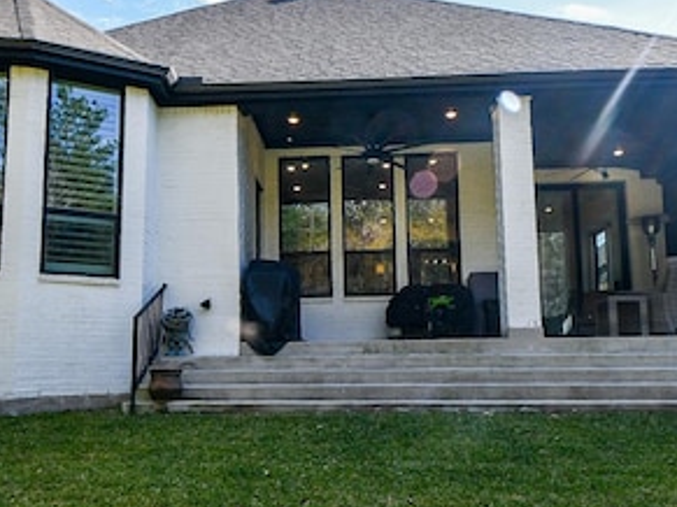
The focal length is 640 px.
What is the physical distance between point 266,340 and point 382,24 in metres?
5.19

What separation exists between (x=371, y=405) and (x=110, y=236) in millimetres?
3469

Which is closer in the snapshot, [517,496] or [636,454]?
[517,496]

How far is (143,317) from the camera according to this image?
708 cm

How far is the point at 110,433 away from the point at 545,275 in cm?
825

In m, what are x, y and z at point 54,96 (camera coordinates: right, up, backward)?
(-3.15, 1.72, -7.07)

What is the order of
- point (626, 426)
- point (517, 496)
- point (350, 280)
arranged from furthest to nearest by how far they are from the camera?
point (350, 280), point (626, 426), point (517, 496)

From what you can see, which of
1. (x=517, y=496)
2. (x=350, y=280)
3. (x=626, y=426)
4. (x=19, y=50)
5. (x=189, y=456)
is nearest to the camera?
(x=517, y=496)

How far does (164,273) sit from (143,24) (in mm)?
4486

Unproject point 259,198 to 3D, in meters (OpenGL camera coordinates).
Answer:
(-1.22, 0.80, -9.74)

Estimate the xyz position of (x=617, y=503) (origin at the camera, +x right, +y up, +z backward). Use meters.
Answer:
(1.58, -1.43, -3.63)

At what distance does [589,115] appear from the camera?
8660 mm

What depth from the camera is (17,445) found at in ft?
16.2

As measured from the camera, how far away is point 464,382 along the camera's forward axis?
6.47m

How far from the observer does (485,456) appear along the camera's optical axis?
4.59m

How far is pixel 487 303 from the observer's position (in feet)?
30.7

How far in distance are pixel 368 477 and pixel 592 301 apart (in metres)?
7.17

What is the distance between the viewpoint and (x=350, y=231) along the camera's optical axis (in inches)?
393

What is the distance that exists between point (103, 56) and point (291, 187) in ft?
12.3

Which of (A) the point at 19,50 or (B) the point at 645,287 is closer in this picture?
(A) the point at 19,50

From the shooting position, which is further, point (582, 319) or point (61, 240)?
point (582, 319)

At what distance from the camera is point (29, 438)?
204 inches

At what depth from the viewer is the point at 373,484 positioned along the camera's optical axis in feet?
13.0
